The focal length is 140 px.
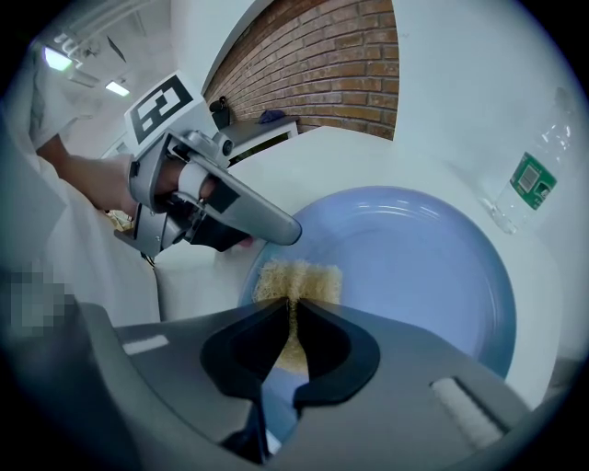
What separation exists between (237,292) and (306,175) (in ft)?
0.726

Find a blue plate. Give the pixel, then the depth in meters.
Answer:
(415, 268), 0.112 meters

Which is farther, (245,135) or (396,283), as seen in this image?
(245,135)

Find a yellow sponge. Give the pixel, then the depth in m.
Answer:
(297, 277), 0.119 m

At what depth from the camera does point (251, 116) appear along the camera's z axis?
1110 millimetres

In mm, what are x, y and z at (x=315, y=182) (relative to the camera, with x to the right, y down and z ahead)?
(37, -83, 230)

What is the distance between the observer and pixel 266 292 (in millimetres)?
119

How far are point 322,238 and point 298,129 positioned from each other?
0.928 metres

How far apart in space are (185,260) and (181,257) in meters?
0.016

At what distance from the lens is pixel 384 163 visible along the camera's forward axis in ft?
0.755

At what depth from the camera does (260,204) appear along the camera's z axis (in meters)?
0.093

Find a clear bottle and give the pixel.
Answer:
[528,179]

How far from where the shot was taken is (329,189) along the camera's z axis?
21.3 cm

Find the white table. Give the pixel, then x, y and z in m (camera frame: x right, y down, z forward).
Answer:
[360, 162], at (0.133, -0.137, 0.245)

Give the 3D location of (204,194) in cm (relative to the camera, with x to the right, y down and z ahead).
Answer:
(-6.2, -2.5, 8.6)

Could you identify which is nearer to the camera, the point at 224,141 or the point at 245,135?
the point at 224,141

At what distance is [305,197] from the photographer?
213 mm

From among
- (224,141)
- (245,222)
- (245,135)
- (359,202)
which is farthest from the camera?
(245,135)

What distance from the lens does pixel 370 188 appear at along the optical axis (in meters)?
0.143

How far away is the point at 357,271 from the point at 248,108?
1599mm

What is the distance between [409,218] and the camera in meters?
0.133
